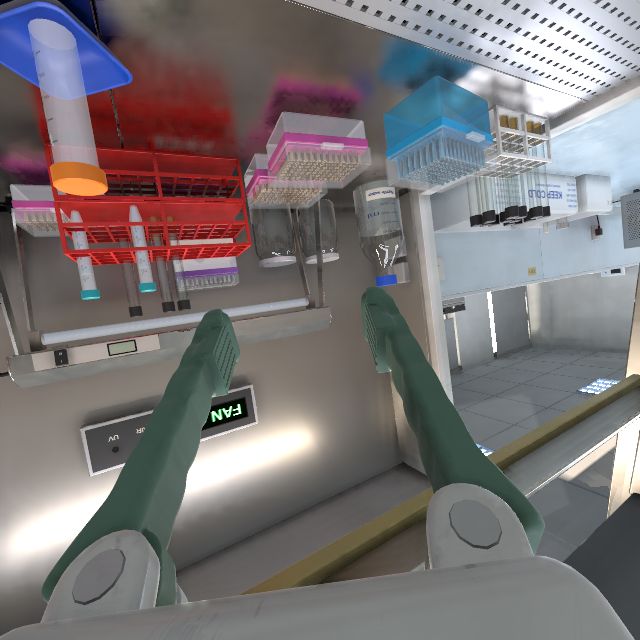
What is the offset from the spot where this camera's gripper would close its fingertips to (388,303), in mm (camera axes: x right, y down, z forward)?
(47, -12, -18)

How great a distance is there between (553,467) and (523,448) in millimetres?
27

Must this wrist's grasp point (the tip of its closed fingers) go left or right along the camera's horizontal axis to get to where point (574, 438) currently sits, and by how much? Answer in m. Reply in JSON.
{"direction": "right", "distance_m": 0.276}

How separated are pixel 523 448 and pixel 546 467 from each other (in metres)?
0.023

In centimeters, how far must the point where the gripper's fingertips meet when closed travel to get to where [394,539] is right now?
17.7

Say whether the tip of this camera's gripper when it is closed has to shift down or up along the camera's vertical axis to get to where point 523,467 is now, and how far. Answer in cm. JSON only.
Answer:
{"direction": "down", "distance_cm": 13.3}

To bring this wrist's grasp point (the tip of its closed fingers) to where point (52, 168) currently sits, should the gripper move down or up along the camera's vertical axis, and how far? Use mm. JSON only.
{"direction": "up", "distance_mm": 117}

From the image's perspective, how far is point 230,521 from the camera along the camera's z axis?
74.6 cm

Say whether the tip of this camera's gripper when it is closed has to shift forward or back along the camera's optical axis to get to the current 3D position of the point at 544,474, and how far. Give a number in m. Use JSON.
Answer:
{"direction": "forward", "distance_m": 0.098}

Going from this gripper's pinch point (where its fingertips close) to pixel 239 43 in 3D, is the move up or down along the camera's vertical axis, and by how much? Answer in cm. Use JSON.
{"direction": "up", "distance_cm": 25.0}

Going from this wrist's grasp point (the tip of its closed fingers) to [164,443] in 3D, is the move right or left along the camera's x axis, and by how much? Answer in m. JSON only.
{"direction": "left", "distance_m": 0.037}

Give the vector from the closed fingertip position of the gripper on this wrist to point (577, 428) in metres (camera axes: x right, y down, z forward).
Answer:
(0.295, 0.116, 0.165)

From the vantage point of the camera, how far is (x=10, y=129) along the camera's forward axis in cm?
34.8

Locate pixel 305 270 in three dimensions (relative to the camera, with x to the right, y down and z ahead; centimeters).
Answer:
(-3.9, -13.3, 83.9)

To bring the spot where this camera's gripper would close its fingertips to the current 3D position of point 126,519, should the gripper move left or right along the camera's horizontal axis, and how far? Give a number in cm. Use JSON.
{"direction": "left", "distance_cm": 3.5}

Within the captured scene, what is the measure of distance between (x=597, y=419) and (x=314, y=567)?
35.8 cm

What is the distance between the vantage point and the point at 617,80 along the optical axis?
422 mm

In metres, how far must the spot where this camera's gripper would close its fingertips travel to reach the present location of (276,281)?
0.641

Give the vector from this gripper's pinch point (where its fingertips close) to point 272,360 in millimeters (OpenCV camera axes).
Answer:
(-109, 100, 619)

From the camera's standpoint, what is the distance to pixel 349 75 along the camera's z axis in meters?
0.339
